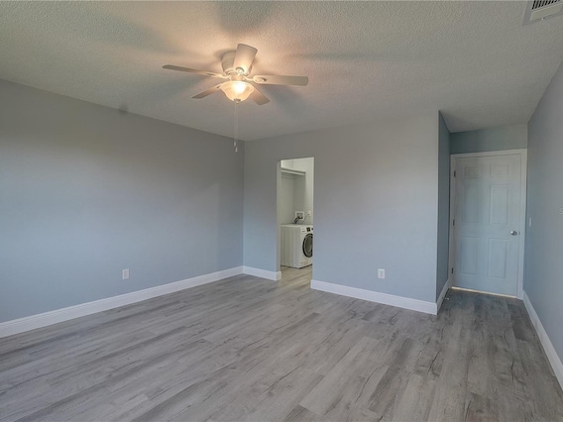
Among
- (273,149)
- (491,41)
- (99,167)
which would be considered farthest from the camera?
(273,149)

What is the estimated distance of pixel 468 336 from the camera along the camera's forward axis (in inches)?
114

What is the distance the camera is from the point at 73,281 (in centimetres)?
314

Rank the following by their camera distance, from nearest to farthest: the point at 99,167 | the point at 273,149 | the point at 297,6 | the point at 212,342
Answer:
the point at 297,6 → the point at 212,342 → the point at 99,167 → the point at 273,149

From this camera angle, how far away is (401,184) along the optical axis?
364 cm

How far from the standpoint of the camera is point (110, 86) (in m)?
2.78

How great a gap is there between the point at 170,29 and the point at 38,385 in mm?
2607

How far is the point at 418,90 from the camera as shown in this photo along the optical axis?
9.15 feet

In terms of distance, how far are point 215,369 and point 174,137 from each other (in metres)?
3.12

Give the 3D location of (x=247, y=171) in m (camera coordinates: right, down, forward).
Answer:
(-0.62, -0.71, 5.26)

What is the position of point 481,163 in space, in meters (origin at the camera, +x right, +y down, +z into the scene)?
(2.93, -0.69, 4.30)

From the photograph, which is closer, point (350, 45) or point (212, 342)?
point (350, 45)

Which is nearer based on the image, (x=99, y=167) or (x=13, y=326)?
(x=13, y=326)

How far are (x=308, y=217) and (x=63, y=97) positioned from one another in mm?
4968

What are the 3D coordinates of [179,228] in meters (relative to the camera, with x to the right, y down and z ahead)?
(-1.49, 0.25, 4.23)

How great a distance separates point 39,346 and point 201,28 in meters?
2.98

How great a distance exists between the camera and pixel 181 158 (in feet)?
13.9

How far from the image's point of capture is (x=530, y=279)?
3.44m

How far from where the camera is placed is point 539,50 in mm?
2041

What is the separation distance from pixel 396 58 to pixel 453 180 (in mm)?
2966

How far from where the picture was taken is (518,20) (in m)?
1.73

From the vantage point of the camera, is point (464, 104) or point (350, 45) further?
point (464, 104)

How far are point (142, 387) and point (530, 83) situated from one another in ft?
13.2
